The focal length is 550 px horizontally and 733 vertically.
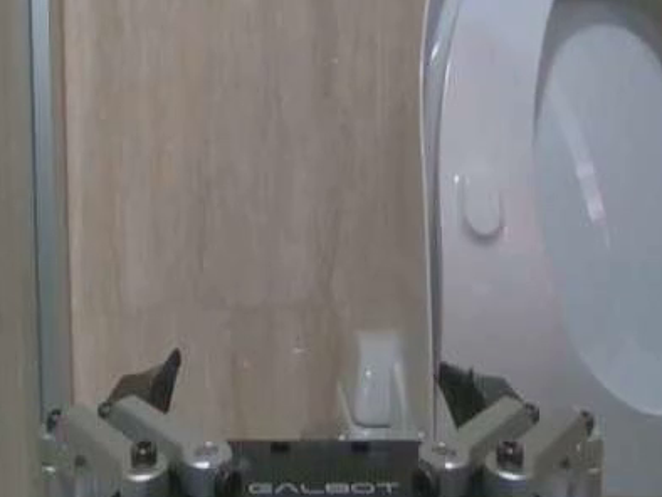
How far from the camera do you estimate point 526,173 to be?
438 millimetres

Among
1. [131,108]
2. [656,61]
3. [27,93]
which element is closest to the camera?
[656,61]

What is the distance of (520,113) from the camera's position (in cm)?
45.0

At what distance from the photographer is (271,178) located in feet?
2.36

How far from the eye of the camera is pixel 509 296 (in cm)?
40.9

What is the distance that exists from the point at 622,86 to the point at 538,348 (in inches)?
9.43

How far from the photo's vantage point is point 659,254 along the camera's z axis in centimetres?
51.5

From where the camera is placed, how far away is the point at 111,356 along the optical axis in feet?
2.25

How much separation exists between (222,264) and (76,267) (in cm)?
18.8

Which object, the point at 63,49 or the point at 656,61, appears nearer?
the point at 656,61

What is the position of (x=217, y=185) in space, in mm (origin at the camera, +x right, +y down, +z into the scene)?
(-153, -62, 709)

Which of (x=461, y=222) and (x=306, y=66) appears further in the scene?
(x=306, y=66)

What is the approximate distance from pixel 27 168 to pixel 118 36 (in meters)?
0.18

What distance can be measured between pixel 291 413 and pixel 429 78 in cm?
40.6

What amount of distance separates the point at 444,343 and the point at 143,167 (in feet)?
1.51

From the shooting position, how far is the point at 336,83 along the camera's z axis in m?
0.73

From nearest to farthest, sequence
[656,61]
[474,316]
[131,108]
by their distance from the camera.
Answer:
[474,316] < [656,61] < [131,108]

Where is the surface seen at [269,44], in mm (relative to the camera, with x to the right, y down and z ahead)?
(-86, -207, 721)

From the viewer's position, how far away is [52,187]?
2.143ft

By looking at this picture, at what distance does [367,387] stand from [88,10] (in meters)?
0.51

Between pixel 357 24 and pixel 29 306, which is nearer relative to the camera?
pixel 29 306

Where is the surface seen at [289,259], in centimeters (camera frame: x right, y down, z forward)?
(-5.9, 1.1, 72.2)

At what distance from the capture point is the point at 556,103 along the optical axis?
0.52 m
